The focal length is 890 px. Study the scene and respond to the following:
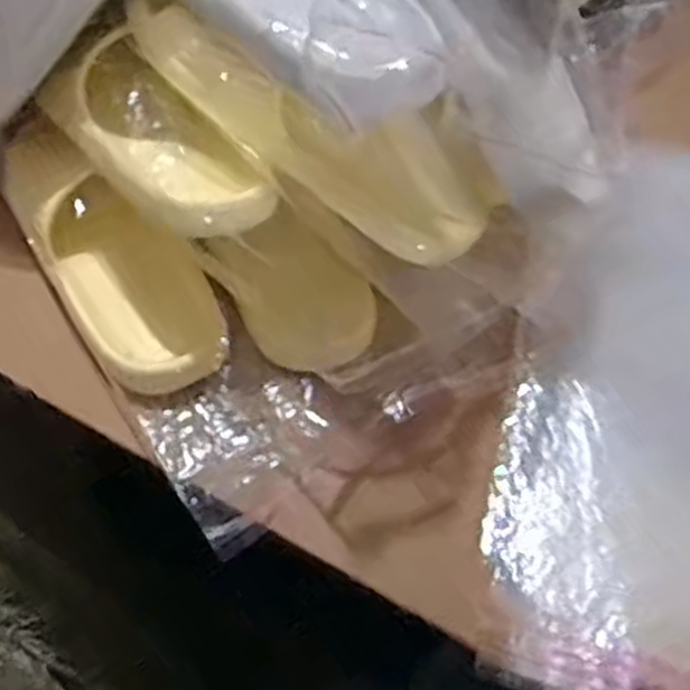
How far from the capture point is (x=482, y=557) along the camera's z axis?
50.1 centimetres

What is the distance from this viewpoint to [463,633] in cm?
47.8

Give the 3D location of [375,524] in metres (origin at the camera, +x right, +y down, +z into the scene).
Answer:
(0.017, 0.102, 0.511)

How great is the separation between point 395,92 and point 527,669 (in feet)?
0.974

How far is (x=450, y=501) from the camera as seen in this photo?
0.531 m

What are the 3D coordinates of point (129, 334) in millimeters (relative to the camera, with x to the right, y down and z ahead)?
(-135, -7, 545)

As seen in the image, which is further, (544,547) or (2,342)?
(2,342)

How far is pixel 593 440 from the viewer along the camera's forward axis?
533mm

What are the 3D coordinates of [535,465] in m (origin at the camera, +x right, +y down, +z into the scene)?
(0.108, 0.069, 0.525)

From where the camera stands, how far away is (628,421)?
540mm

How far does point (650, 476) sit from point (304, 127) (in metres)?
0.280

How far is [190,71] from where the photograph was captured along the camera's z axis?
508mm

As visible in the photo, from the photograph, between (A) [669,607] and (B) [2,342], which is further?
(B) [2,342]

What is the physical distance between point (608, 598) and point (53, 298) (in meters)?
0.382

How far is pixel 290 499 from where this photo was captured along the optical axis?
1.691ft

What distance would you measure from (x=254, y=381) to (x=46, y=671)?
1.159ft

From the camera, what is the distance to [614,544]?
506mm

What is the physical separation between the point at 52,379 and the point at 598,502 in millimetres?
335

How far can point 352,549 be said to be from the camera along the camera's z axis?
503 mm

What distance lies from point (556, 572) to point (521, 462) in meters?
0.065
